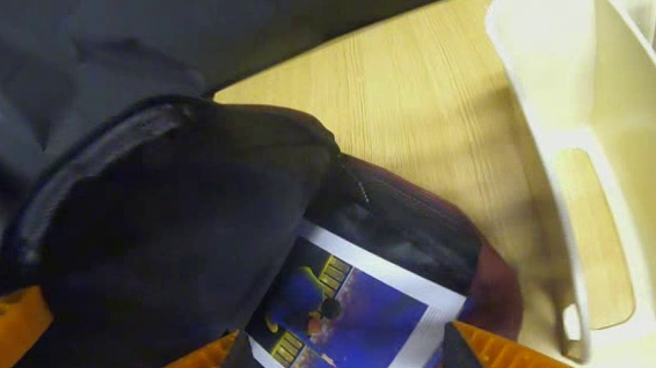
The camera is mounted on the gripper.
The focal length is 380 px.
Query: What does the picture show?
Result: A gripper's view of a dark bag with a colorful printed item at its opening, next to a cream plastic container on a wood-grain surface.
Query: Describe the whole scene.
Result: A dark fabric bag with a reddish side lies open on a light wood-grain surface, with a white-bordered, mostly blue printed picture at its opening. A cream plastic container with a handle slot stands at the right, and dark material fills the upper left. Orange and black gripper parts show along the bottom edge.
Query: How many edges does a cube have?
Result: Twelve edges.
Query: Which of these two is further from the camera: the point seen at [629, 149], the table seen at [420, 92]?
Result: the table
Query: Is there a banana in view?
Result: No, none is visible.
